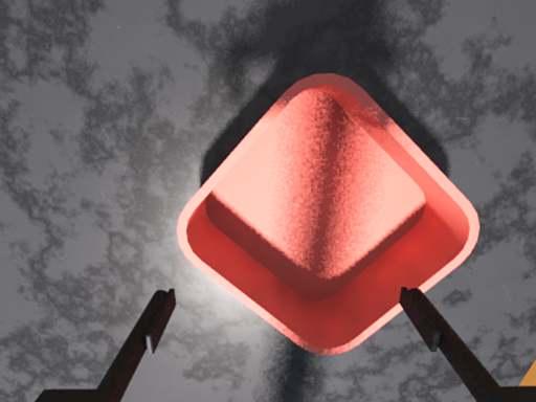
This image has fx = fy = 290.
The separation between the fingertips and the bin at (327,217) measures 18.6 centimeters.
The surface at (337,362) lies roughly 29.8 centimeters from the fingertips.
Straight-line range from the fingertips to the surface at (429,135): 23.9 centimeters.
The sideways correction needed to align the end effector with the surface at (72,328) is 25.1 centimeters to the left.
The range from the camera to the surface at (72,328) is 36.4 centimeters.
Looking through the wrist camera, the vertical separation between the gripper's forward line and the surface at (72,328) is 17.9 centimeters down.
